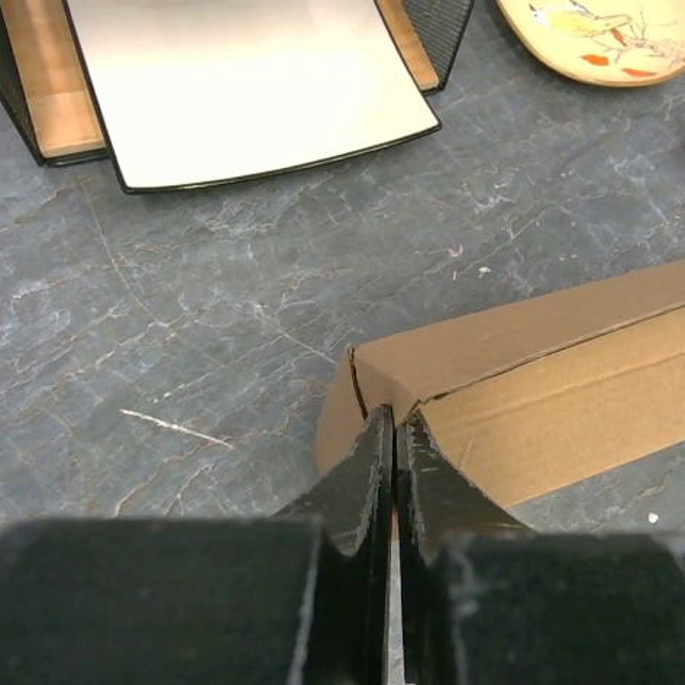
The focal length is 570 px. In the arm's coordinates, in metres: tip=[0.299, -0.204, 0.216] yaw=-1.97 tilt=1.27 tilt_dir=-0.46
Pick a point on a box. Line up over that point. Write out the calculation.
Box: pixel (20, 42)
Spot straight below the gripper: (335, 507)
Offset right in the picture ≈ -0.225 m
Offset up in the picture ≈ 0.295 m
Picture right, in the arm's axes = (cos(yaw), sin(yaw)) = (cos(-1.97), sin(-1.97)) = (-0.389, -0.921)
Picture up, in the arm's axes = (-sin(yaw), cos(yaw)) = (0.921, -0.389)
Move = offset right · picture right + offset up · picture up = -0.225 · (-0.389, -0.921) + 0.295 · (0.921, -0.389) = (0.359, 0.092) m
New position = tip + move = (0.299, -0.204) + (0.359, 0.092) = (0.658, -0.112) m
Distance to move = √(0.359² + 0.092²) = 0.371 m
Lined up already (within 0.02 m)? 0.371 ≥ 0.02, so no
